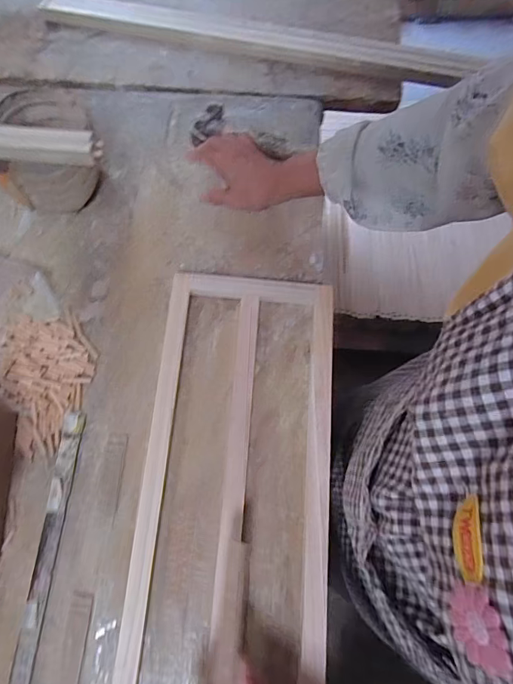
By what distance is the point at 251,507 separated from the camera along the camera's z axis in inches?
19.91

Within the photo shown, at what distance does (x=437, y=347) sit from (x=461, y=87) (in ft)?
0.80

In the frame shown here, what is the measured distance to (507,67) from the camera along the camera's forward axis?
14.29 inches

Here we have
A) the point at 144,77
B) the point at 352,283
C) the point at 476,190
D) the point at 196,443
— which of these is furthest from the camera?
the point at 352,283

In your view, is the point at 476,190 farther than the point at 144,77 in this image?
No

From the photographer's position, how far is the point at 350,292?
4.036 feet

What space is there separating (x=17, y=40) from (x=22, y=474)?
791 millimetres

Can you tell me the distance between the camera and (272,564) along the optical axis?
489mm

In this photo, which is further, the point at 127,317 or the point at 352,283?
the point at 352,283

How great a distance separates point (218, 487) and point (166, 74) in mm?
724

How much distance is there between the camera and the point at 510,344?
0.786ft

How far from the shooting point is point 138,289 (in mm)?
593

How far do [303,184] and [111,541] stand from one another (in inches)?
19.48

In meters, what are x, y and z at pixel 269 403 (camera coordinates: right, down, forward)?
(0.011, 0.083, 0.554)

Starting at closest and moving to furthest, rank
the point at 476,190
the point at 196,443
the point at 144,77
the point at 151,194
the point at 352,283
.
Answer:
the point at 476,190 → the point at 196,443 → the point at 151,194 → the point at 144,77 → the point at 352,283

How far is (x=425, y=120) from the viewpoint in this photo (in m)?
0.41

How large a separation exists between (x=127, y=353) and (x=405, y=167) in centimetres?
39.9

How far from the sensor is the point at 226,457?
1.717ft

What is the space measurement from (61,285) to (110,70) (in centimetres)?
44.0

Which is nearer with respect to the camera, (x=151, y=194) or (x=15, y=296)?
(x=15, y=296)

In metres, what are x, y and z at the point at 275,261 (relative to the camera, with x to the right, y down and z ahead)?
(0.020, -0.119, 0.625)

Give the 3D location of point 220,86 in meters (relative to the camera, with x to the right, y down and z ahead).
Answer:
(-0.074, -0.465, 0.746)

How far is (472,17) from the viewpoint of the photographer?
199.1 centimetres
